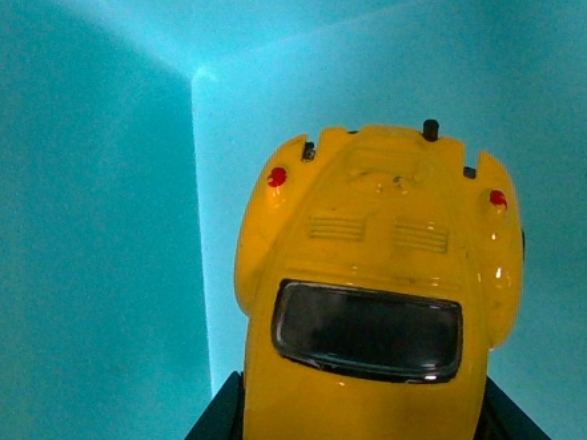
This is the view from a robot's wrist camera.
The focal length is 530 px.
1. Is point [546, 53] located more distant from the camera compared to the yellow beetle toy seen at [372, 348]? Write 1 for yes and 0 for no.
1
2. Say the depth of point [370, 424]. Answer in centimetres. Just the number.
7
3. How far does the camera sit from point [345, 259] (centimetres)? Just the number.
8
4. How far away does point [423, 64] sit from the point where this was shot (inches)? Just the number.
8
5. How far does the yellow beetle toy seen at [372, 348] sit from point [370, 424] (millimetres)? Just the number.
11
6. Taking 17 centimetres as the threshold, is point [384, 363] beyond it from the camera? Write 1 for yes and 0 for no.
0
